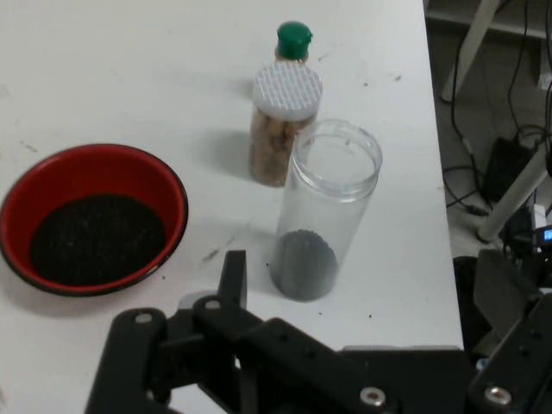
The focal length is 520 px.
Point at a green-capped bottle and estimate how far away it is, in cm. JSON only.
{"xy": [293, 36], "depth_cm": 54.8}
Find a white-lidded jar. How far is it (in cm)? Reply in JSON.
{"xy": [284, 113], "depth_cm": 46.7}
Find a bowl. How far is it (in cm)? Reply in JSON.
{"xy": [52, 165], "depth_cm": 47.7}
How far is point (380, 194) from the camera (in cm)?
56.4
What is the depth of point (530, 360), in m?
0.104
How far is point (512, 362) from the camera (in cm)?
10.4
